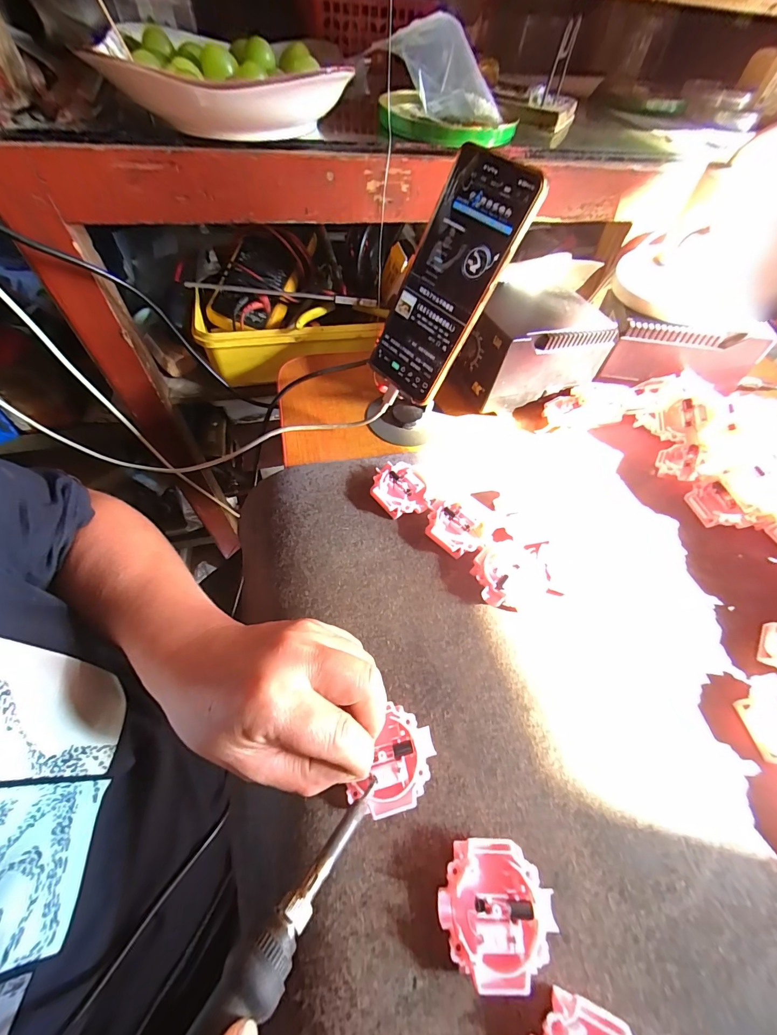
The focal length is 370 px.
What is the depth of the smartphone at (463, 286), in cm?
29.2
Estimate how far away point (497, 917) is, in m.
0.176
